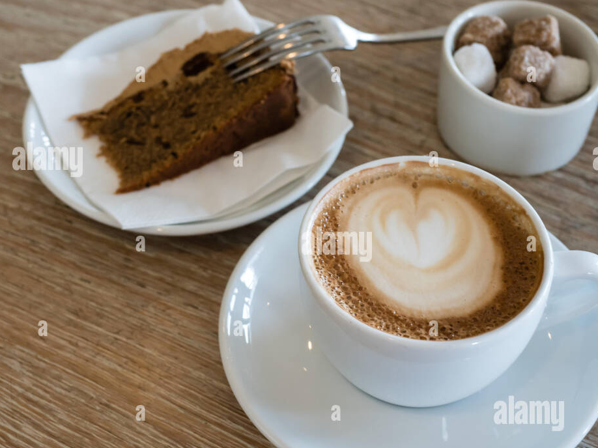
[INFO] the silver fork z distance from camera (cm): 50.2
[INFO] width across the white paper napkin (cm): 13.8
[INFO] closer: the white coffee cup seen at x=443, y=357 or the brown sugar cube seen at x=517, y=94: white coffee cup
